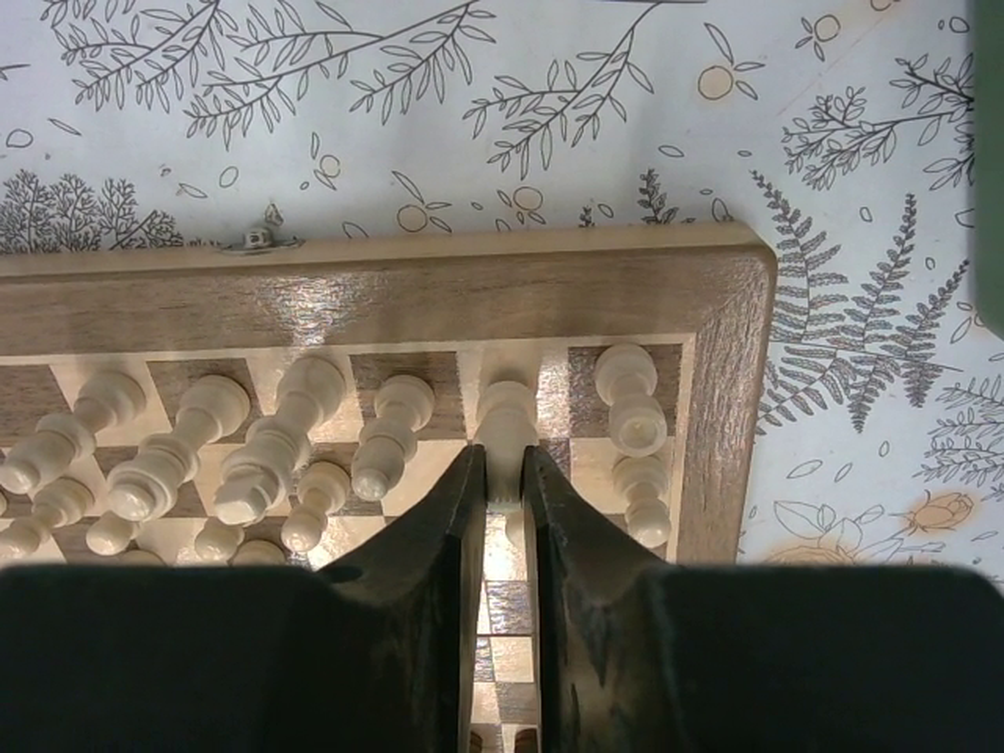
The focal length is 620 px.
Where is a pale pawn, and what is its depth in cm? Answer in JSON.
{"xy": [110, 400], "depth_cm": 17.4}
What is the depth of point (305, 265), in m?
0.162
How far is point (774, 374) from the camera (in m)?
0.196
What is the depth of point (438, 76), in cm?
15.8
